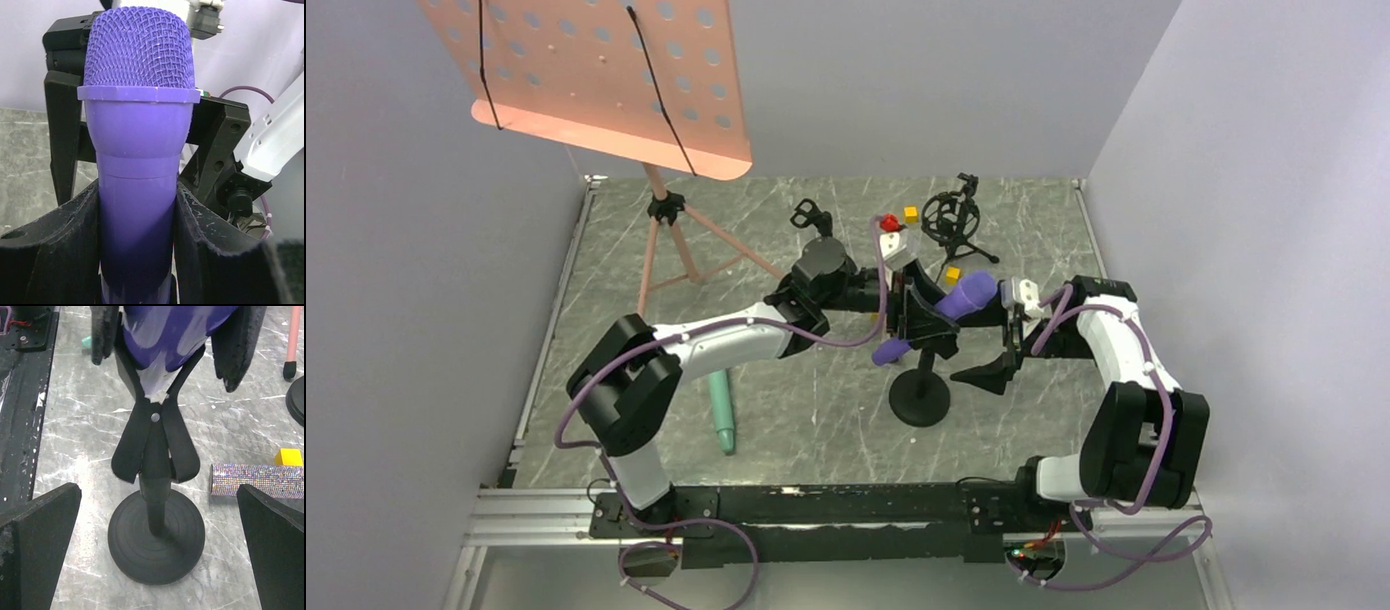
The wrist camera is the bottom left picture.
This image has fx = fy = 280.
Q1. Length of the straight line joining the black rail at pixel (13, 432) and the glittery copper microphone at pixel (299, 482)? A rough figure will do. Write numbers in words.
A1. three hundred eighty-five millimetres

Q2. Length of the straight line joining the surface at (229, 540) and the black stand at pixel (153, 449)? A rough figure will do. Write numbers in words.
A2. two hundred three millimetres

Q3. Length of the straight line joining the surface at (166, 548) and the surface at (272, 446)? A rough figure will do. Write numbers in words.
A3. two hundred two millimetres

